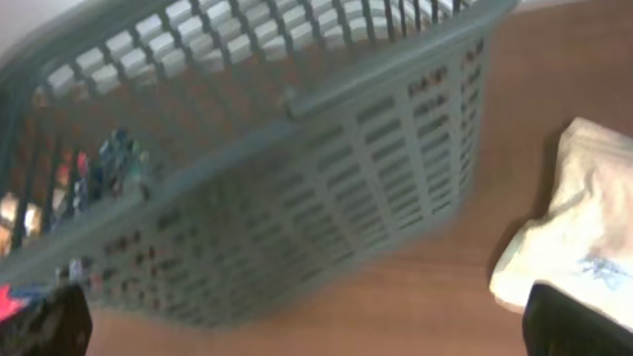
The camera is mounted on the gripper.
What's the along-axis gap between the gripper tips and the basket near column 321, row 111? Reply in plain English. The gripper's remaining advance to be level with the basket is 14.1 cm.
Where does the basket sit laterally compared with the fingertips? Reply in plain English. The arm's lateral step to align the jaws with the basket is 0.5 cm to the right.
